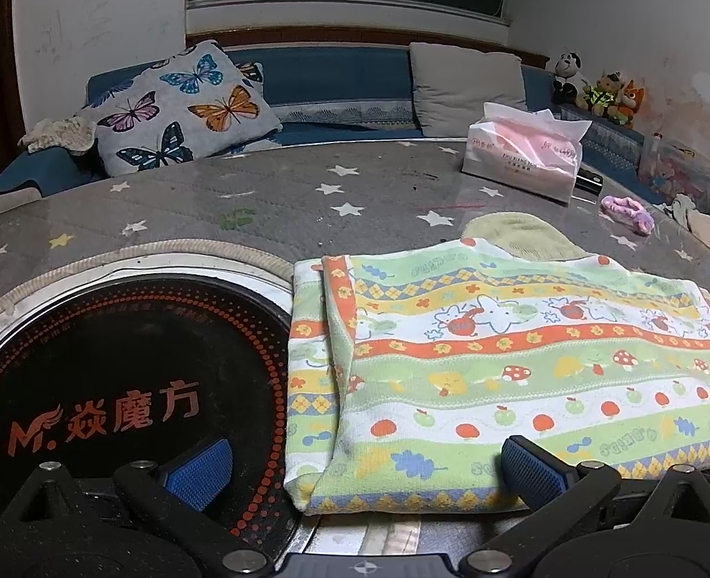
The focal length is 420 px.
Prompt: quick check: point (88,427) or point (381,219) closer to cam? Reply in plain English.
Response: Pretty sure it's point (88,427).

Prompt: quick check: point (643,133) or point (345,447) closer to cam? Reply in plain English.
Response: Pretty sure it's point (345,447).

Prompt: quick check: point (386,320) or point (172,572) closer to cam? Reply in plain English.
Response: Pretty sure it's point (172,572).

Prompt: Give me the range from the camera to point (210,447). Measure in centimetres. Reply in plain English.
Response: It's roughly 12.4 centimetres from the lens.

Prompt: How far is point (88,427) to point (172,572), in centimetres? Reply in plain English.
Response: I get 15.7 centimetres.

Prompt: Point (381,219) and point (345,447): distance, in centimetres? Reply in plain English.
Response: 21.7 centimetres

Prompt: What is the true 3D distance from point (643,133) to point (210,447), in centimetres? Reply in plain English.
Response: Roughly 226.8 centimetres.

